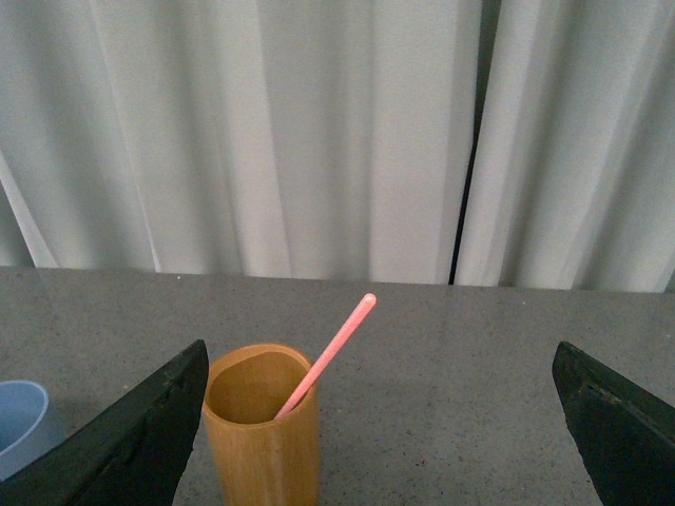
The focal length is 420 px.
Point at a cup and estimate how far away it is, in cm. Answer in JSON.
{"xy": [266, 458], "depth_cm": 27.0}
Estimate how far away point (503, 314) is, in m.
0.574
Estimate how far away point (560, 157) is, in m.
0.552
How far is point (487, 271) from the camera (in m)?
0.622
